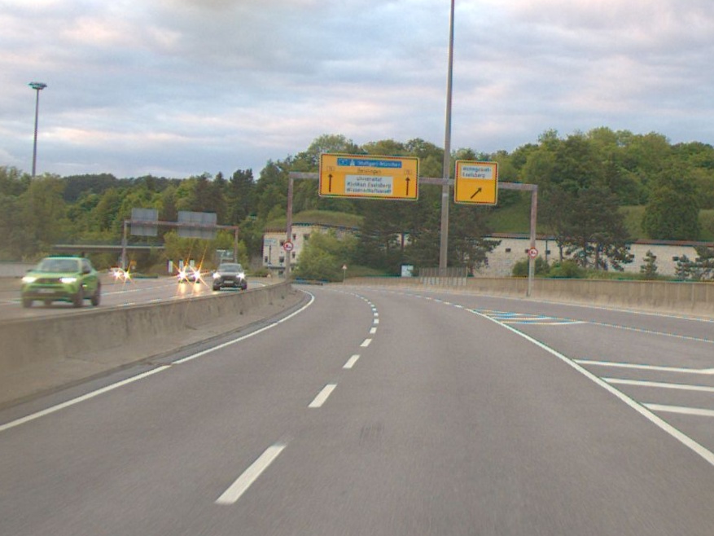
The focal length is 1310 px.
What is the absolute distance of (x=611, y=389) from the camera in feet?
56.3

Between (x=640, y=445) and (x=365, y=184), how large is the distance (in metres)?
66.0

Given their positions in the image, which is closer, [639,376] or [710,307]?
[639,376]

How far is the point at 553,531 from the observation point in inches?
313

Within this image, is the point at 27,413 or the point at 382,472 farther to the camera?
the point at 27,413

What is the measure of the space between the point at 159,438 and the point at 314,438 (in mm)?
1409

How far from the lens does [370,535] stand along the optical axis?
25.6 ft

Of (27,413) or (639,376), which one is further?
(639,376)

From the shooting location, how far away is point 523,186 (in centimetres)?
7766

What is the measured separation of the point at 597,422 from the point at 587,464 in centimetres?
311

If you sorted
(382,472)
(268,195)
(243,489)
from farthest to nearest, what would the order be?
(268,195) → (382,472) → (243,489)

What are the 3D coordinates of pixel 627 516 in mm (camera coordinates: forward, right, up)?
(8311, 1732, -1524)

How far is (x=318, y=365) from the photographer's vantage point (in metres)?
21.6

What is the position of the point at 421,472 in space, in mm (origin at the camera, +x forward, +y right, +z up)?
(10397, 505, -1539)

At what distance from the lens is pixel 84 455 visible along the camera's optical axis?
11.4m

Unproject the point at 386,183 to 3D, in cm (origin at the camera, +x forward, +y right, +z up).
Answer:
(7735, 174, 472)

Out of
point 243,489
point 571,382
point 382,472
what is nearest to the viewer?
point 243,489

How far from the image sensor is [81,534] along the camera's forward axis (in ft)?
26.1

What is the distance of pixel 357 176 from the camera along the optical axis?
7733 cm

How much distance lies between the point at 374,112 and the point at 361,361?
182ft

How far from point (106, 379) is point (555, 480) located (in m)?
10.6

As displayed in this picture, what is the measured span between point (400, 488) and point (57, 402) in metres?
7.24

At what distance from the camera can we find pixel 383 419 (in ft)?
45.4
